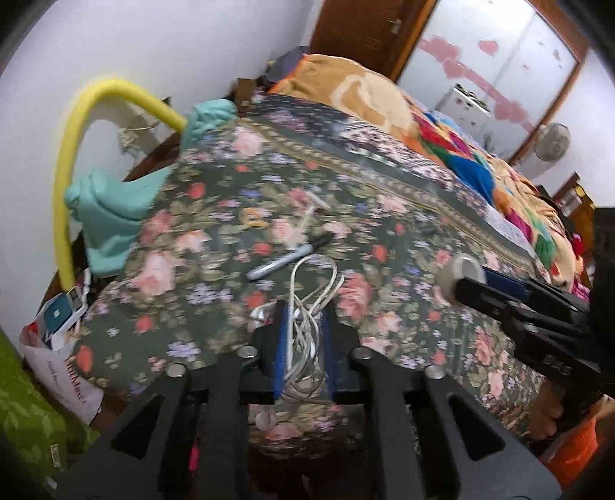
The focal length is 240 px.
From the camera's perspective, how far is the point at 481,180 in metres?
0.47

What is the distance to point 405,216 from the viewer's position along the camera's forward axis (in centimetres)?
37.5

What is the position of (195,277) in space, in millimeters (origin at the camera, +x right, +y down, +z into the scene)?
(-115, 31, 221)

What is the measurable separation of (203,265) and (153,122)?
3.022 feet

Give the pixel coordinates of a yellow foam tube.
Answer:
(61, 195)

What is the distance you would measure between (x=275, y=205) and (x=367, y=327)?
193 millimetres

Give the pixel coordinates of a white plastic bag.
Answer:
[65,369]

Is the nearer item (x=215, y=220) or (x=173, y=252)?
(x=173, y=252)

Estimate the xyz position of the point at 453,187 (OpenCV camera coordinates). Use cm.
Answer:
(30.6, -12.7, 41.8)

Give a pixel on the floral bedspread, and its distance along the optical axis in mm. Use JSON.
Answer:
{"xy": [404, 246], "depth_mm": 353}

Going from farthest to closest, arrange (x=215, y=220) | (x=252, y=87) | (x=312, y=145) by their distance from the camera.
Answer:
(x=252, y=87), (x=312, y=145), (x=215, y=220)

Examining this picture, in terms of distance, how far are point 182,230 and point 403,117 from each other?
1.812ft

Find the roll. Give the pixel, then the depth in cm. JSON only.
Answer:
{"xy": [459, 275], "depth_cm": 14.2}

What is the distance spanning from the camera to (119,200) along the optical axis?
47.6 cm

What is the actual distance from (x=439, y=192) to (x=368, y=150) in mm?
165

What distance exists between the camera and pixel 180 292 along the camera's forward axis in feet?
0.69

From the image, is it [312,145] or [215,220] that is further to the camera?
[312,145]

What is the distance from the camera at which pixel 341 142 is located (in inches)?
16.50

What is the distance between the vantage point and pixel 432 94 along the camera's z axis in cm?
147.0

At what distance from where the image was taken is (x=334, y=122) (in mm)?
423

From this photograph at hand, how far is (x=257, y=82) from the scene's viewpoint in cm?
149.3
